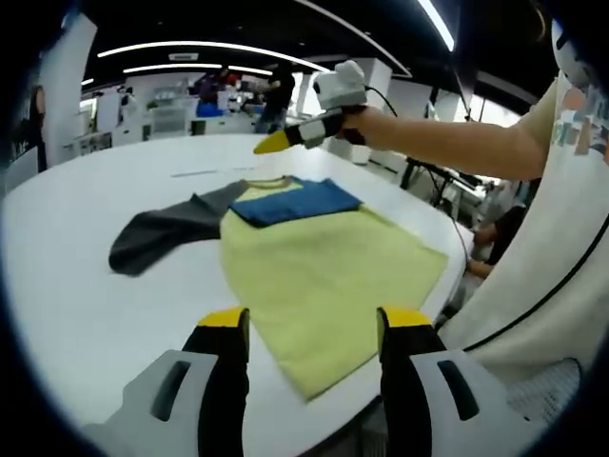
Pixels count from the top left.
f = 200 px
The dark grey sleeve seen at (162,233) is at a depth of 22.4 cm.
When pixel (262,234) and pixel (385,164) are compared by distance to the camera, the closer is pixel (262,234).
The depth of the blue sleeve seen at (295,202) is 41.4 cm.
